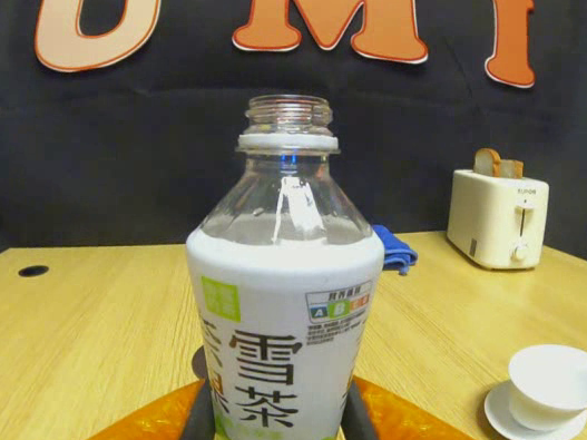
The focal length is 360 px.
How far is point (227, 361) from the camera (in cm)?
9.6
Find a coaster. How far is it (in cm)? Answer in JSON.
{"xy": [526, 436], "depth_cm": 14.2}
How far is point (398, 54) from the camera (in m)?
0.543
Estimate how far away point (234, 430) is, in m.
0.106
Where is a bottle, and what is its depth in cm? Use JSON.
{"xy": [283, 246], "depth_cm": 8.2}
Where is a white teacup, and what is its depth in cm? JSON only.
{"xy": [560, 377], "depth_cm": 15.9}
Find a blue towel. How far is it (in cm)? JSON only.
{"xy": [402, 254], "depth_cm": 49.0}
